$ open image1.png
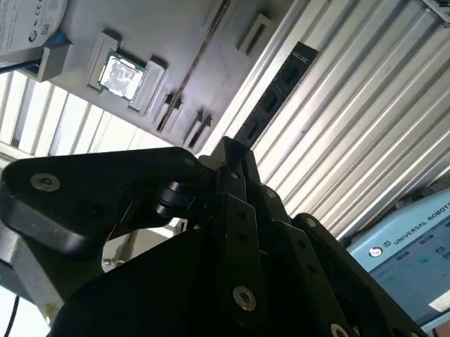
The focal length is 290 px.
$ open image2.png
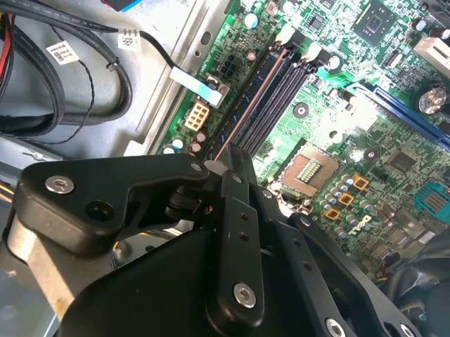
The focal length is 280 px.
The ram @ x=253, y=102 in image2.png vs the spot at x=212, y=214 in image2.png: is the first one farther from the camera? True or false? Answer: true
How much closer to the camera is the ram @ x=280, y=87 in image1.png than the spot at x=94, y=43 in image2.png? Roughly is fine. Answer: 4 cm
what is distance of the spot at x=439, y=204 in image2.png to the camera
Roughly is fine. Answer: 23 cm
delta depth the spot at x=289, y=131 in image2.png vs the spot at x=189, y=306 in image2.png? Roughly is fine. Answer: 15 cm
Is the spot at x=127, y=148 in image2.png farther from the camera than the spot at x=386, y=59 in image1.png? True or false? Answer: false
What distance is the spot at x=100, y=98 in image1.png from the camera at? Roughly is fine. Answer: 30 cm
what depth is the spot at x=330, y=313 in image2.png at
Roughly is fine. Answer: 7 cm
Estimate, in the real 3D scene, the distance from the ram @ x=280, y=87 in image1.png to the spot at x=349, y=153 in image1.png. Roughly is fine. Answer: 24 cm
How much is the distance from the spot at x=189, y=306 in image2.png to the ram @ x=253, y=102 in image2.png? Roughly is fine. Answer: 13 cm
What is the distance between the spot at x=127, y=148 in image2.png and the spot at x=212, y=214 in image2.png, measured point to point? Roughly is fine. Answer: 14 cm
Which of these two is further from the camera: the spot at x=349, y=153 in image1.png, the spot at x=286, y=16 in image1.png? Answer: the spot at x=349, y=153 in image1.png
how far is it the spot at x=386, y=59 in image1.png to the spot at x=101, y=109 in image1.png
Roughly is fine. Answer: 30 cm
